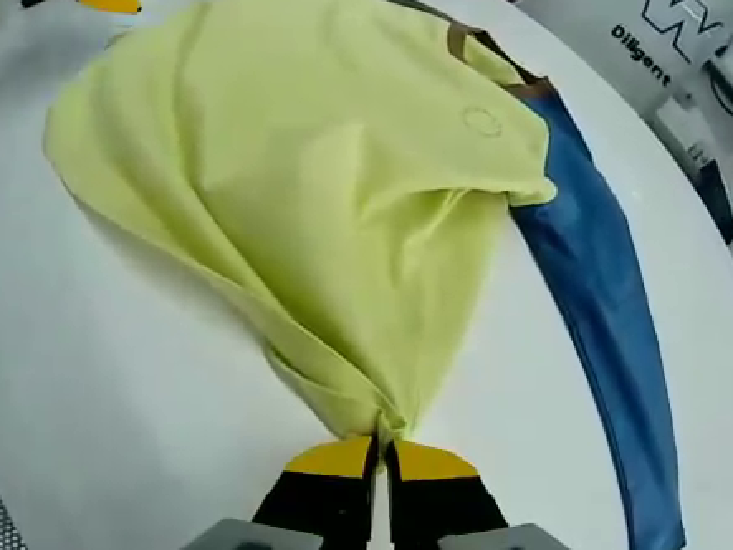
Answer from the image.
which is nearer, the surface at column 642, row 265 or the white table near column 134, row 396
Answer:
The nearer one is the white table near column 134, row 396.
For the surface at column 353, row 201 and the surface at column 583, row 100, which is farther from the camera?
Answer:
the surface at column 583, row 100
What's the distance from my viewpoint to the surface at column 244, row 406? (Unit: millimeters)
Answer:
About 115 millimetres from the camera.
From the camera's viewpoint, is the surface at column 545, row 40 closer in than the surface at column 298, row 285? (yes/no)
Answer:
No
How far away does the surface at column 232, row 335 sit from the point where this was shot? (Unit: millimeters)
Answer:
125 millimetres, roughly.
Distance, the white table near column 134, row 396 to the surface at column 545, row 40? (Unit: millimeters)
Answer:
912 millimetres or so.
